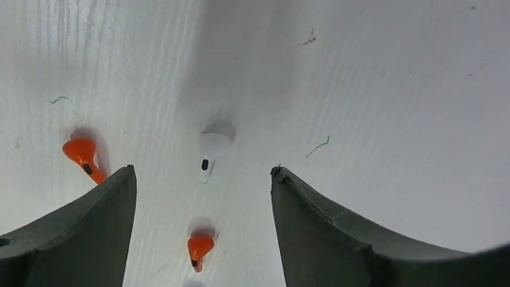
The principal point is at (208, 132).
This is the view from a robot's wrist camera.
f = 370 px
- What is the 3D position of the white earbud relative to the camera, given as x, y, z in cm with axes x right, y down, z forward?
= (0.1, 0.9, 19.6)
